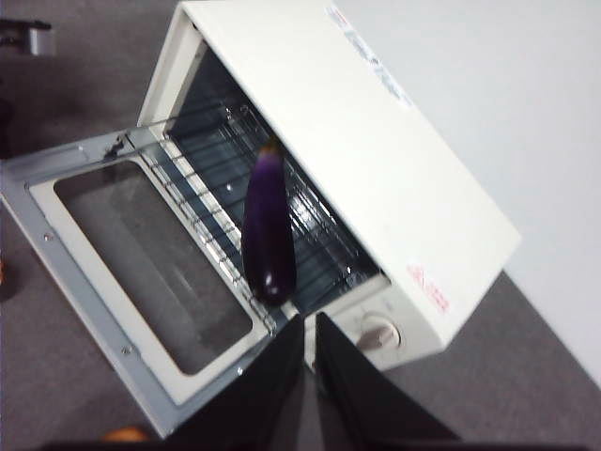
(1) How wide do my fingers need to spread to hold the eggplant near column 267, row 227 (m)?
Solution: Roughly 0.047m.
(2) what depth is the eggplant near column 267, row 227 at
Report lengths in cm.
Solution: Looks like 40.2cm.
